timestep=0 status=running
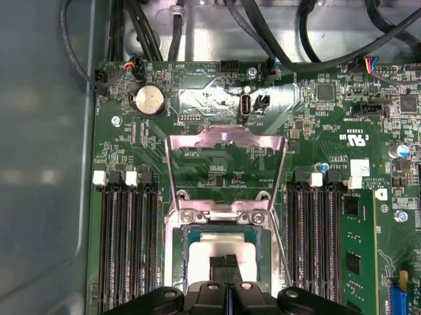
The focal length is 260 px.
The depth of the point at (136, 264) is one hundred seventy-three millimetres.
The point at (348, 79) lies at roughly one hundred eighty-four millimetres from the camera.
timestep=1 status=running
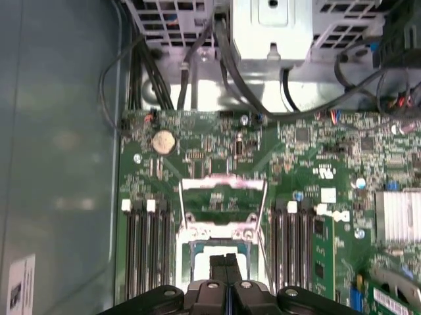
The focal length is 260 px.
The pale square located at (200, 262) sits two hundred eighteen millimetres from the camera.
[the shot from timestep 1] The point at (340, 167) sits two hundred thirty millimetres from the camera.
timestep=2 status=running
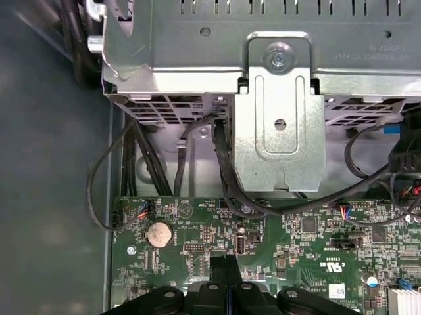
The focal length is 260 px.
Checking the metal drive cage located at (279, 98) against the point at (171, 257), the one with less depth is the metal drive cage located at (279, 98).
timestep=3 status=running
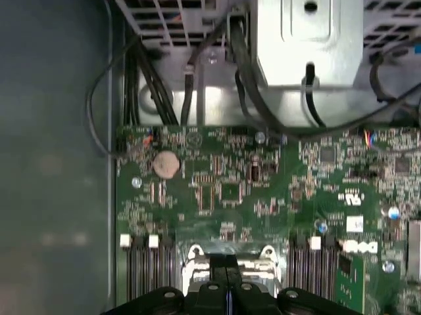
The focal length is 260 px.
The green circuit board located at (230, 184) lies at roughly two hundred one millimetres from the camera.
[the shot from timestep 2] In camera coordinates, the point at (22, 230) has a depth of one hundred eighteen millimetres.
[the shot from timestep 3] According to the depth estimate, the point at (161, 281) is two hundred one millimetres from the camera.
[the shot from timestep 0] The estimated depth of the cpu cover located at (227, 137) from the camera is one hundred seventy-four millimetres.
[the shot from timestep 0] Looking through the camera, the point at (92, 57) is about one hundred eighty-three millimetres away.
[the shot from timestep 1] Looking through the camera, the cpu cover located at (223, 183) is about two hundred thirty millimetres away.
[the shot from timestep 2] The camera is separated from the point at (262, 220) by two hundred sixteen millimetres.
